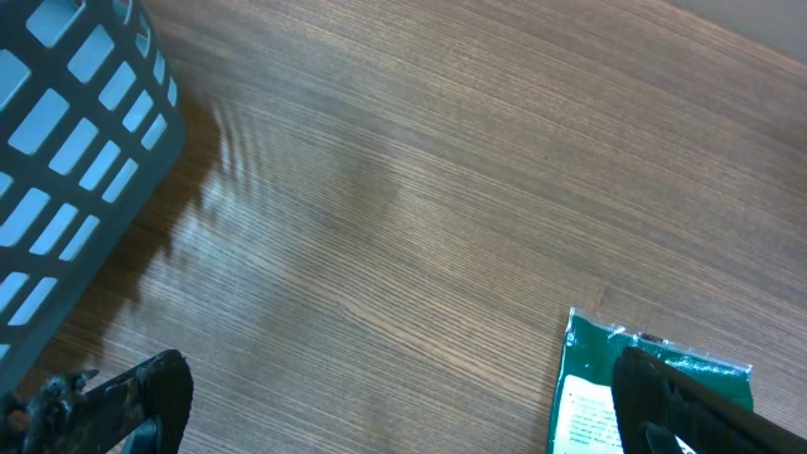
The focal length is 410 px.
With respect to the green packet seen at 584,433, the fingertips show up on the left side of the frame.
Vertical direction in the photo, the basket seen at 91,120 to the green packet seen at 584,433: down.
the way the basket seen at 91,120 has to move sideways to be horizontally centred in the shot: right.
